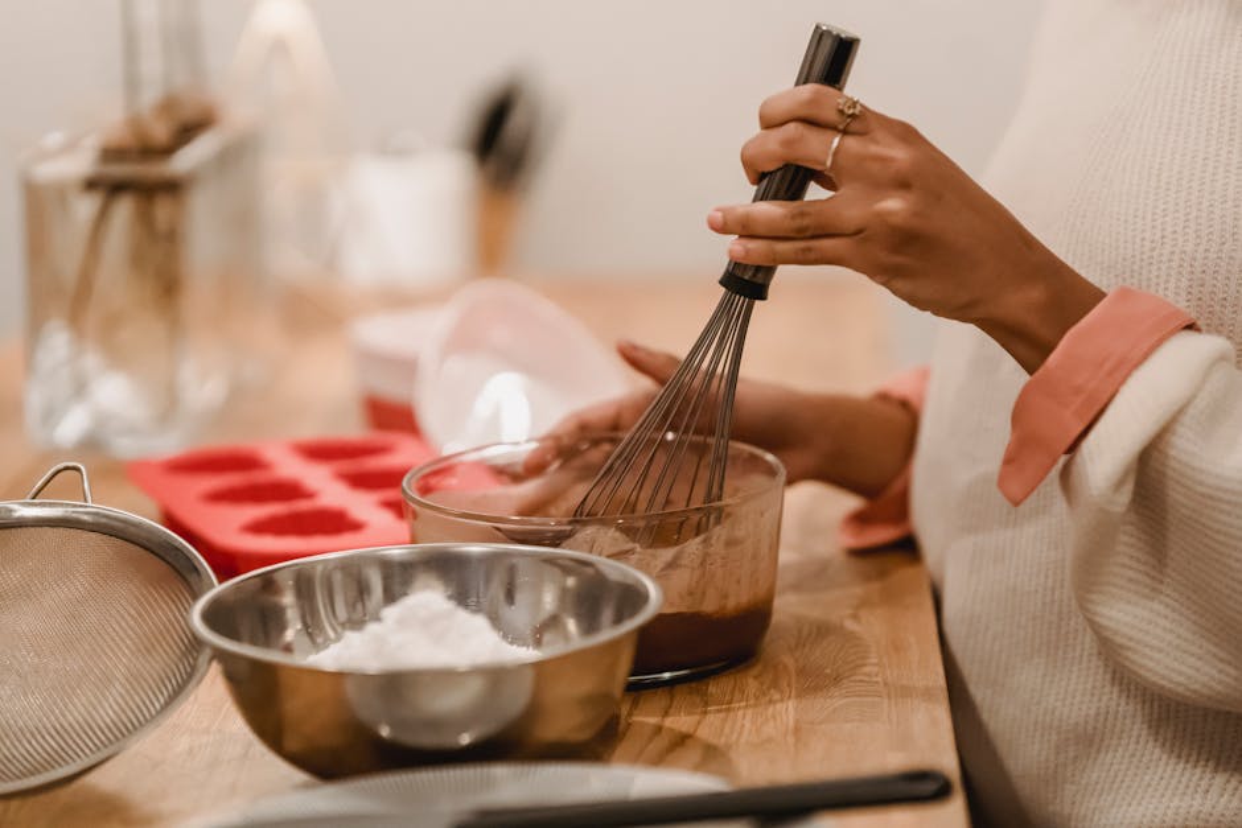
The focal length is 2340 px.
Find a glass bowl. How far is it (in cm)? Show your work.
Position in the image: (656, 544)
Edge pixels: (412, 470), (774, 592)
Apparent size = √((774 − 412)² + (592 − 470)²) = 382 px
Actual size ≈ 16.5 cm
Depth = focal length × actual size ÷ apparent size = 2340 × 16.5 ÷ 382 = 101.1 cm
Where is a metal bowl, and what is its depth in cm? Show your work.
Position in the image: (428, 701)
Edge pixels: (222, 662), (634, 642)
Apparent size = √((634 − 222)² + (662 − 642)²) = 412 px
Actual size ≈ 15.7 cm
Depth = focal length × actual size ÷ apparent size = 2340 × 15.7 ÷ 412 = 89.2 cm
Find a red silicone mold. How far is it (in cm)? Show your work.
Position in the image: (284, 495)
Edge pixels: (160, 506), (430, 458)
Apparent size = √((430 − 160)² + (506 − 458)²) = 274 px
Actual size ≈ 14.8 cm
Depth = focal length × actual size ÷ apparent size = 2340 × 14.8 ÷ 274 = 126.4 cm
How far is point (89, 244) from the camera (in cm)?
149.4
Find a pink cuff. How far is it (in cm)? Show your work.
Position in the image: (1081, 383)
Edge pixels: (999, 486), (1152, 296)
Apparent size = √((1152 − 999)² + (486 − 296)²) = 244 px
Actual size ≈ 10.2 cm
Depth = focal length × actual size ÷ apparent size = 2340 × 10.2 ÷ 244 = 97.8 cm
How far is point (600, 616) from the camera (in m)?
0.934
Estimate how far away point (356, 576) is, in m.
0.957
